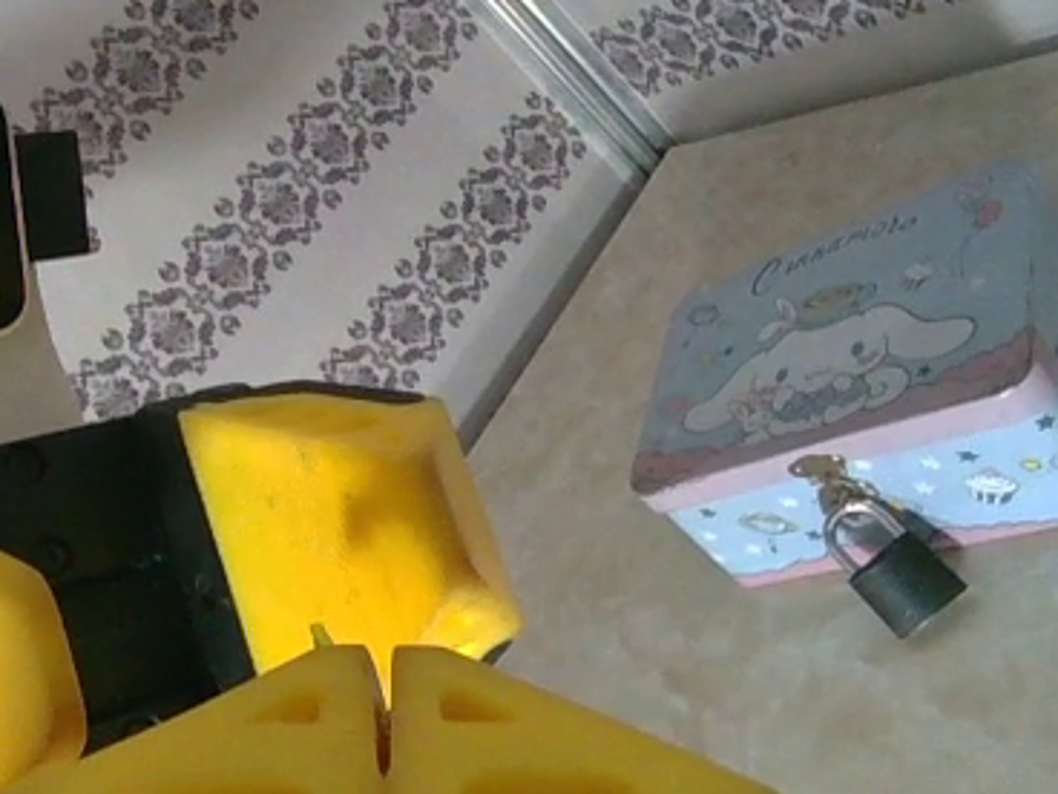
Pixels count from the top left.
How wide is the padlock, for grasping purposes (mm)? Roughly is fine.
29 mm
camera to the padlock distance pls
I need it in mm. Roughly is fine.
420 mm
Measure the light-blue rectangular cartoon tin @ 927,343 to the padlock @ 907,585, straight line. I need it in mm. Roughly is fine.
91 mm
